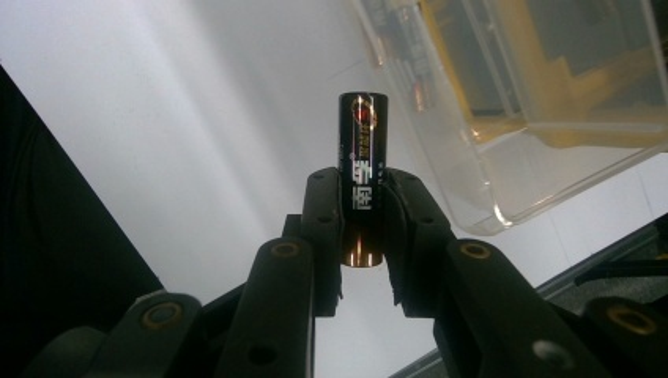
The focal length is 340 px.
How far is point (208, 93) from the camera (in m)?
0.27
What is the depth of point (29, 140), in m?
0.33
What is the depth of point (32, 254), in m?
0.33
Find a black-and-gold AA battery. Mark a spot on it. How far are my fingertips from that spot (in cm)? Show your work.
Where the fingertips would meet: pixel (360, 209), depth: about 11.2 cm
Black-and-gold AA battery: pixel (363, 106), depth: about 9.9 cm
Ahead = object depth - fingertip depth = 9.9 - 11.2 = -1.3 cm
Right of the fingertips: about 0.0 cm
Down from the fingertips: about -3.1 cm
Straight-line distance = sqrt(ahead^2 + right^2 + down^2) = sqrt((-1.3)^2 + 0.0^2 + (-3.1)^2) = 3.4 cm
